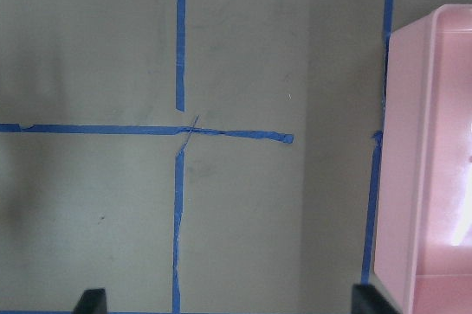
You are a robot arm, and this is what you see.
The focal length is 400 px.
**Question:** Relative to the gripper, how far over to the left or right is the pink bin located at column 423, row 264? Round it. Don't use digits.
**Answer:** right twenty-seven centimetres

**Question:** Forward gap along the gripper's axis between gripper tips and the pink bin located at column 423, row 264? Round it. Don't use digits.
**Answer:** thirty-three centimetres

